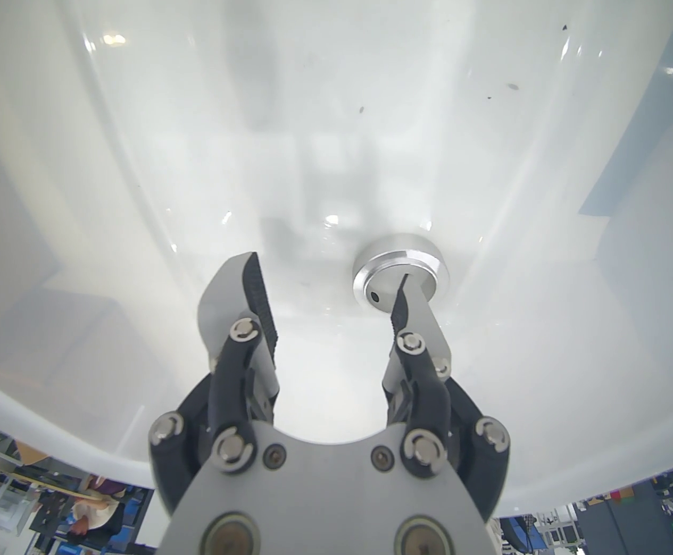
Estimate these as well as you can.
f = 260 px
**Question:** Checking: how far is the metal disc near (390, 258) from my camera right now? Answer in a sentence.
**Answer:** Seen from the camera, the metal disc near (390, 258) lies at a depth of 12.4 cm.

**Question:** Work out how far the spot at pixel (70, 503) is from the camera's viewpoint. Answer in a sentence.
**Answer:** In this image, the depth of the spot at pixel (70, 503) is roughly 233.9 cm.

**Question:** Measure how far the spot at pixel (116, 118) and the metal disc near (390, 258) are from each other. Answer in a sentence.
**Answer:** The Euclidean distance from the spot at pixel (116, 118) to the metal disc near (390, 258) measures 13.5 cm.

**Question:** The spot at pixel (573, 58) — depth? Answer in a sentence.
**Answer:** From the viewpoint of this photo, the spot at pixel (573, 58) is 7.9 cm away.

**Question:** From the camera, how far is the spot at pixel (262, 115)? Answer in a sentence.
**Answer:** The spot at pixel (262, 115) sits 9.7 cm from the camera.

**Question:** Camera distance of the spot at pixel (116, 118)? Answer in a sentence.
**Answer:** The camera is separated from the spot at pixel (116, 118) by 9.8 cm.

